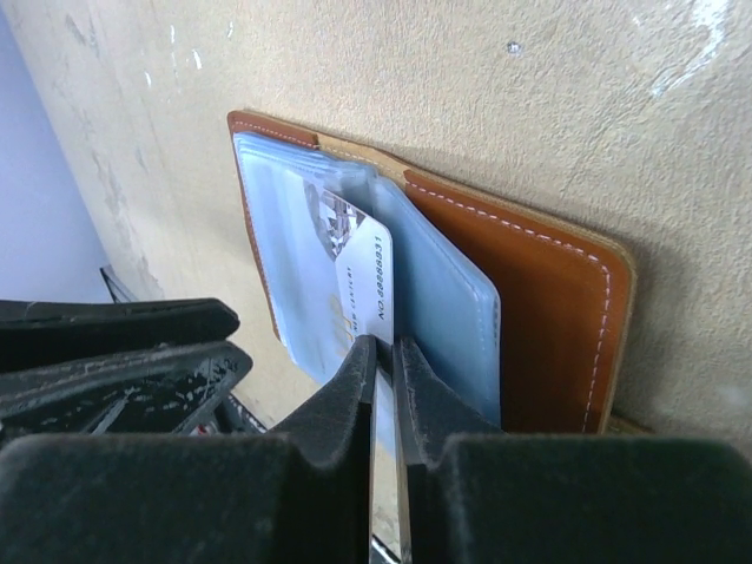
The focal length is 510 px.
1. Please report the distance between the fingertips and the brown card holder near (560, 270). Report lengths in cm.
About 6.5 centimetres.
